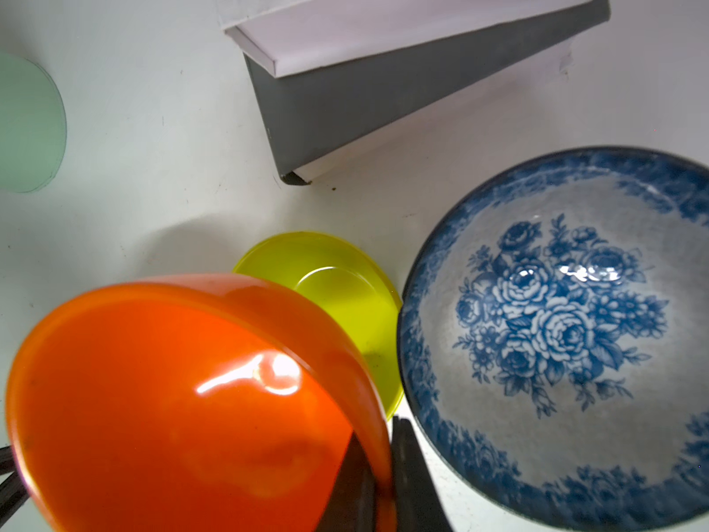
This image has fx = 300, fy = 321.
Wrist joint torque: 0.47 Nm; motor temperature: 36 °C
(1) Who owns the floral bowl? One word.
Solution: Unknown
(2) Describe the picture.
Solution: A close view from above shows several colourful bowls on a white surface, with a grey and white box-like object behind them and dark gripper parts at the edge.
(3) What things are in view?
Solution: An orange bowl, a yellow-green bowl, a blue-floral bowl, a grey and white box-like object, a pale green rounded object and dark gripper parts.
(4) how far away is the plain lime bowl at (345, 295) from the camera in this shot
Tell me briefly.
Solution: That's 19.3 cm.
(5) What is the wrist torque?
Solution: The wrist joint torque is 0.47 Nm.
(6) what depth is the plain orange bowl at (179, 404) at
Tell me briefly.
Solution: 12.1 cm from the camera.
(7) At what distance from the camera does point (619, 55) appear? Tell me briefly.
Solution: Estimated at 15.1 cm.
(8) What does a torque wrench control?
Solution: How tightly a fastener is turned
